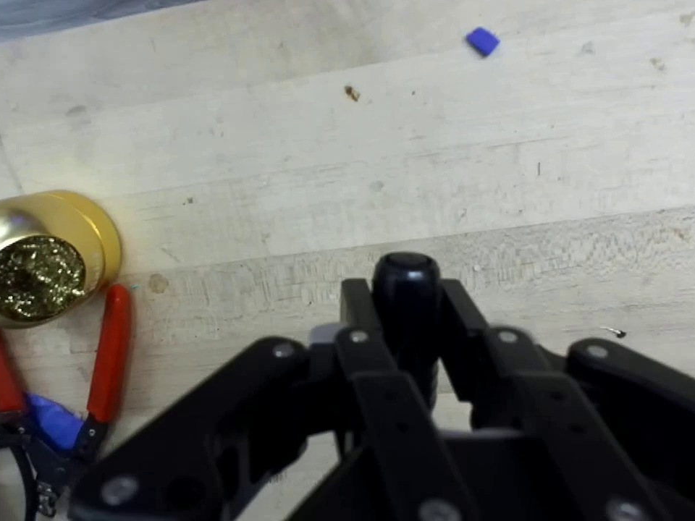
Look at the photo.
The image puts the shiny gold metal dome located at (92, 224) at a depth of 274mm.
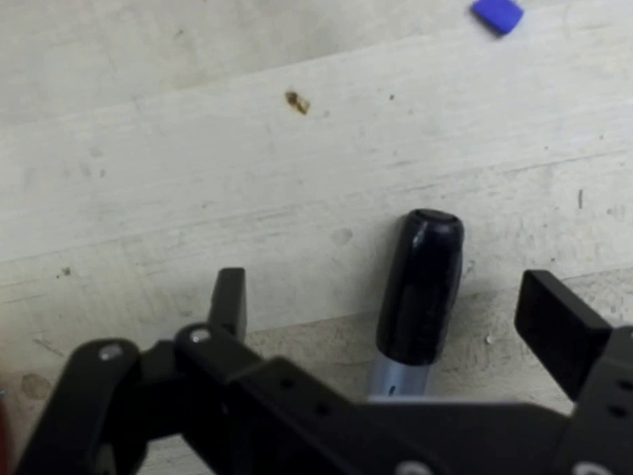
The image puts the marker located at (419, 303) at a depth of 165mm.
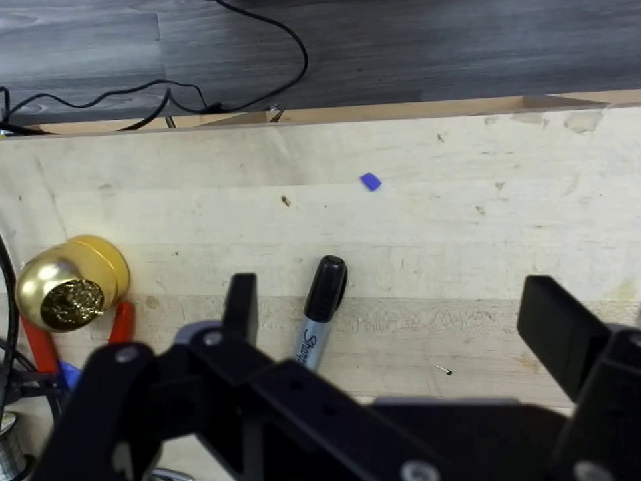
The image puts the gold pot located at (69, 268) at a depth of 357mm.
